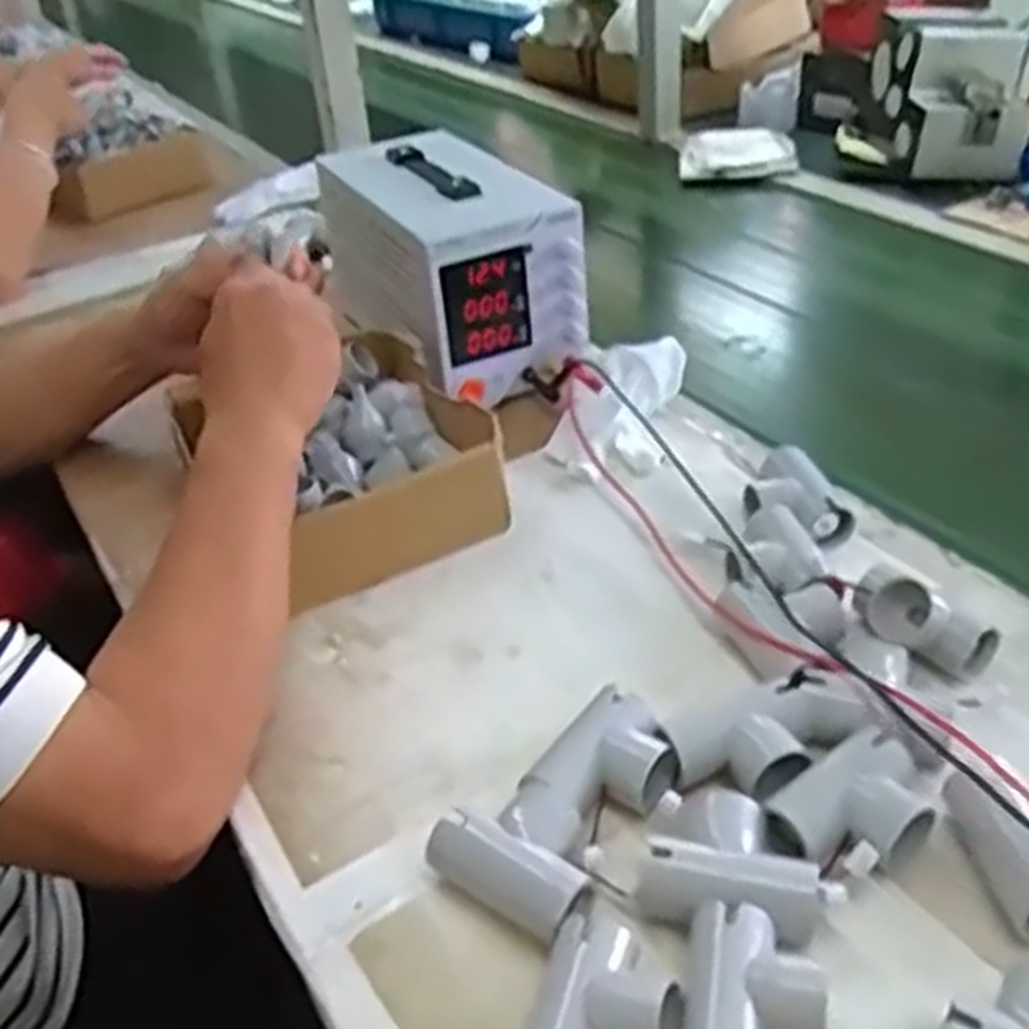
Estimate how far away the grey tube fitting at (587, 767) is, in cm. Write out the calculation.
Endpoints: (650, 710), (532, 842)
Physical size ≈ 8.5 cm
Size in pixels = sqrt((650 - 532)^2 + (842 - 710)^2) = 177 px
Focal length ≈ 1090 px
Depth = focal length * physical size / size in pixels = 1090 * 8.5 / 177 = 52.3 cm
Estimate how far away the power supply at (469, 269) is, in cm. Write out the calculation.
Endpoints: (451, 133), (451, 396)
Physical size ≈ 21.9 cm
Size in pixels = 396 - 133 = 263 px
Depth = focal length * physical size / size in pixels = 1090 * 21.9 / 263 = 90.8 cm
